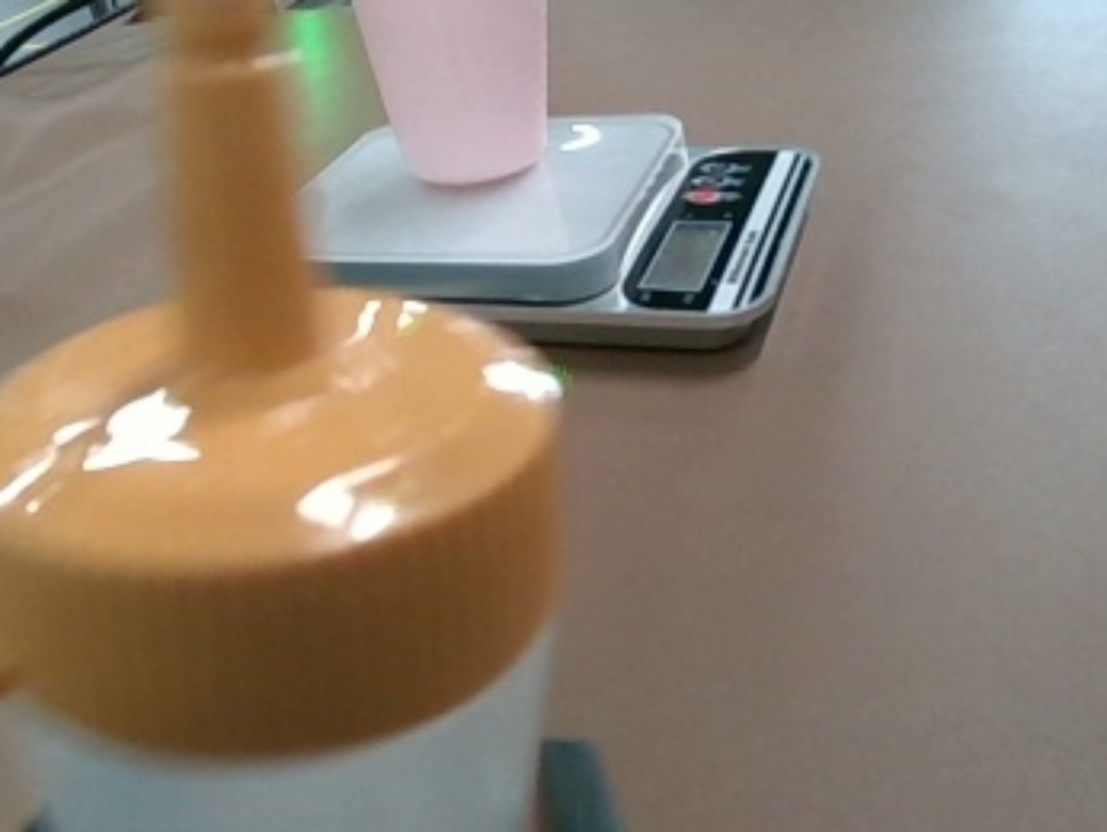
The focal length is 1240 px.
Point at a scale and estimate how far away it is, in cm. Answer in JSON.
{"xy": [628, 241], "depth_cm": 44.2}
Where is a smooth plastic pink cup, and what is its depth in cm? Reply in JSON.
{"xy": [452, 11], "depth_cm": 43.8}
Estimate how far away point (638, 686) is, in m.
0.292
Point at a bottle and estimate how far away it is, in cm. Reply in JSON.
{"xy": [260, 507], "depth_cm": 9.2}
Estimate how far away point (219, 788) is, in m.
0.097
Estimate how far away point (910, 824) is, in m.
0.246
